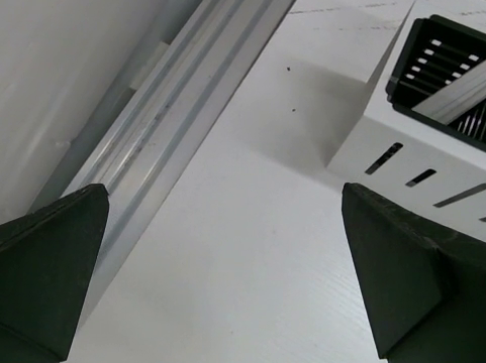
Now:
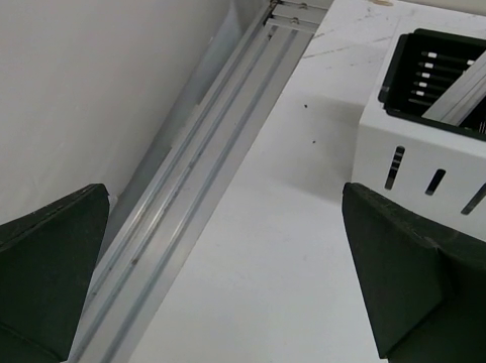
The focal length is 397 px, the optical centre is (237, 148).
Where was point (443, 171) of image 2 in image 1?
[433, 171]
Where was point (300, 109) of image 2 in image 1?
[282, 71]
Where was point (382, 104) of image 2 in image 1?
[389, 96]
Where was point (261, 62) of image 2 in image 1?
[242, 8]
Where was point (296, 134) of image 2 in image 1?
[276, 99]
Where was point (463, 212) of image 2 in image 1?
[436, 205]
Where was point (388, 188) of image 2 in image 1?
[370, 172]
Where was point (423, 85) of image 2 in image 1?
[420, 71]
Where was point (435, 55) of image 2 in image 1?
[439, 44]
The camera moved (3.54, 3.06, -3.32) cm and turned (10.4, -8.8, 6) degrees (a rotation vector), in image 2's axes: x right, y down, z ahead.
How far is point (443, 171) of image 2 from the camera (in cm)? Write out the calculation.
In image 1: (433, 171)
Lens distortion: small
Corrected for the turn = (433, 171) rotated by (-10.4, 8.8, -6) degrees = (527, 224)
Disparity in x = 527 - 443 = 84 px
Pixels from centre = 527 - 237 = 290 px
Depth = (focal length * move right - pixels from centre * move ahead) / disparity = (397 * 3.54 - 290 * (-3.32)) / 84 = (1405.38 - (-962.8)) / 84 = 2368.18 / 84 = 28.2 cm
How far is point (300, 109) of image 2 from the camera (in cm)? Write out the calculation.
In image 1: (282, 71)
Lens distortion: small
Corrected for the turn = (282, 71) rotated by (-10.4, 8.8, -6) degrees = (339, 135)
Disparity in x = 339 - 300 = 39 px
Pixels from centre = 339 - 237 = 102 px
Depth = (focal length * move right - pixels from centre * move ahead) / disparity = (397 * 3.54 - 102 * (-3.32)) / 39 = (1405.38 - (-338.64)) / 39 = 1744.02 / 39 = 44.7 cm
